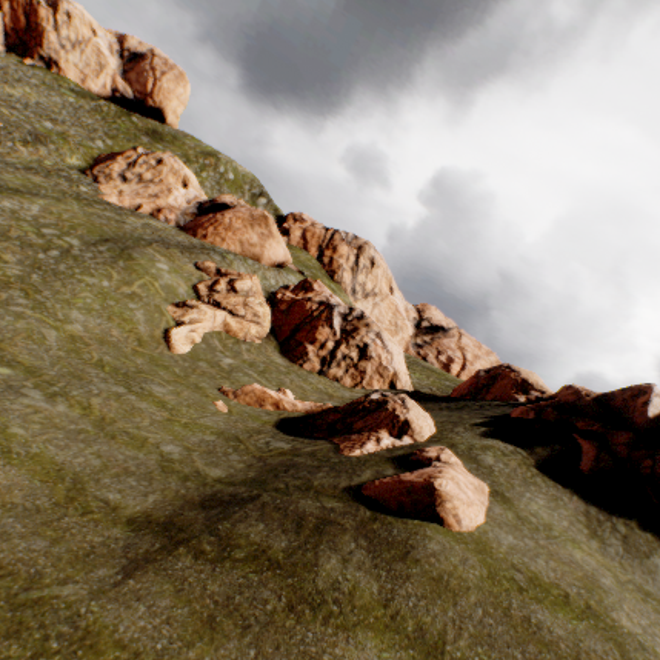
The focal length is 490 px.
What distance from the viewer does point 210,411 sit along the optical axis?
20448 millimetres

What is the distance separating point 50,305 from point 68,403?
856 cm

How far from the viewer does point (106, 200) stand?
44266 millimetres

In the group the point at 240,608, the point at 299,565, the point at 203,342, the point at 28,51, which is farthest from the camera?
the point at 28,51

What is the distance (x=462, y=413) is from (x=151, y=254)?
2172 cm

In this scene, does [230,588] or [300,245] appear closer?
[230,588]

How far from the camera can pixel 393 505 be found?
12.2 m

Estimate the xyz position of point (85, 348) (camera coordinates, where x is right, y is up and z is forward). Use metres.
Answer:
(-10.43, -0.94, 21.78)

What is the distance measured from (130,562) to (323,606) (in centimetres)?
397

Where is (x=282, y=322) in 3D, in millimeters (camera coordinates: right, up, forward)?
(-3418, 345, 36979)

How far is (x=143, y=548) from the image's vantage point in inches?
396

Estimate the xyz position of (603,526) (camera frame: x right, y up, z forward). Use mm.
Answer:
(8647, -6227, 14440)

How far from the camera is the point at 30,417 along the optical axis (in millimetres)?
14704

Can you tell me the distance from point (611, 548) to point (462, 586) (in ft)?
22.6

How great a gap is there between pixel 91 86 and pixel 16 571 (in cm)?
8183

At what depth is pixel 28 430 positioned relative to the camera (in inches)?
555

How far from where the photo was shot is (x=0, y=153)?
145ft

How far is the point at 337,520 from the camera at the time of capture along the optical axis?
1150cm

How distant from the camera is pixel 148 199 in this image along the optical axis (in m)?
47.2

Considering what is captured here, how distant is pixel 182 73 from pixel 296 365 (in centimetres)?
6635

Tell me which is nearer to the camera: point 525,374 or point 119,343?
point 119,343

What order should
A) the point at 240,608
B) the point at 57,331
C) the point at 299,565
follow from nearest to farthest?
the point at 240,608
the point at 299,565
the point at 57,331

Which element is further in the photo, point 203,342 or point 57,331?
point 203,342
